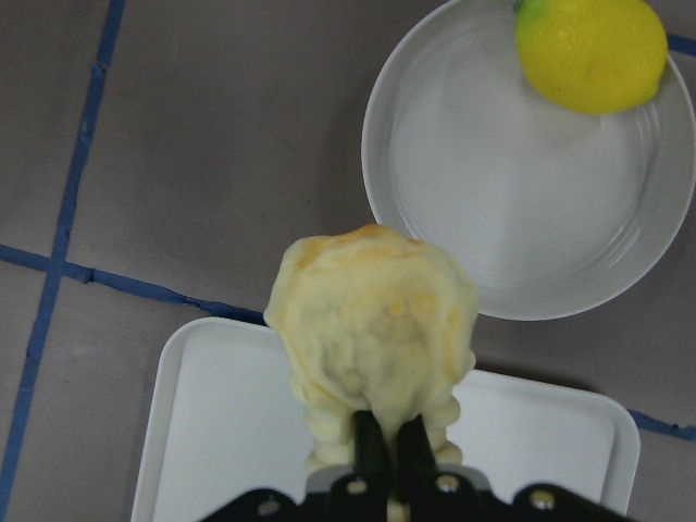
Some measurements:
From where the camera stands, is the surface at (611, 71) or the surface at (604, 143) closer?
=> The surface at (611, 71).
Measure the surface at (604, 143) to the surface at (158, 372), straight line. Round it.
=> 32 cm.
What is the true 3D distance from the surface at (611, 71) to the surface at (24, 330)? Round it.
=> 39 cm.
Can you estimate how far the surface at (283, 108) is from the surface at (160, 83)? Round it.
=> 8 cm.
